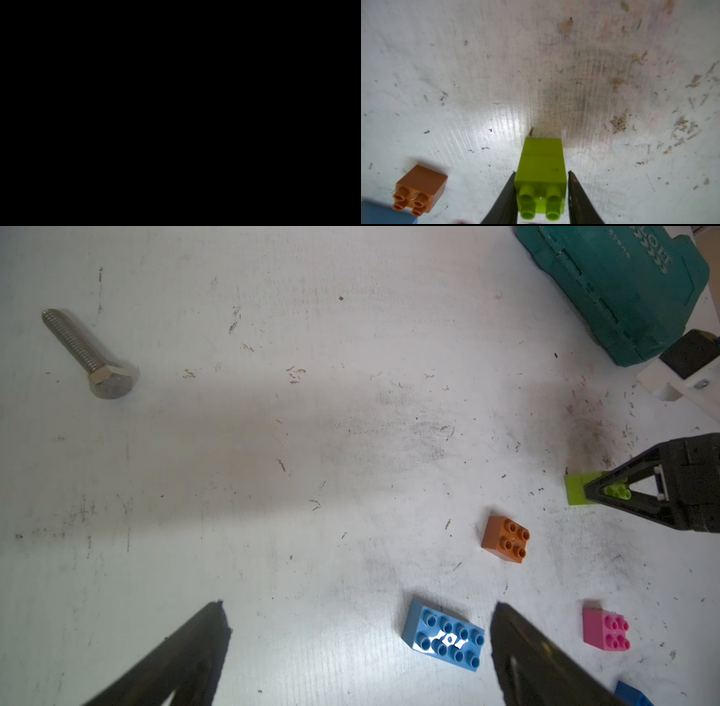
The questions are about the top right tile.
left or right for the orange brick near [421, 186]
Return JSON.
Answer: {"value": "left"}
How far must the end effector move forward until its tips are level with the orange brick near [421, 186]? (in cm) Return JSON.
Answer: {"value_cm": 1.0}
